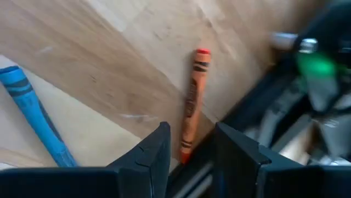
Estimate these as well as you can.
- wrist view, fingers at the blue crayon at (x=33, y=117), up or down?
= up
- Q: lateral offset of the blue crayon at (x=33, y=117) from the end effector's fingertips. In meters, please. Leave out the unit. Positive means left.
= 0.086
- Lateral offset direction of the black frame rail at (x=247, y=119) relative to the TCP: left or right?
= right
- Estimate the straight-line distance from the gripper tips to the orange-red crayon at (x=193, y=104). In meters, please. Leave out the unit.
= 0.026
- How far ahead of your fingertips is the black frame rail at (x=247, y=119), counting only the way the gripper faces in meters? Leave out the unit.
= 0.032
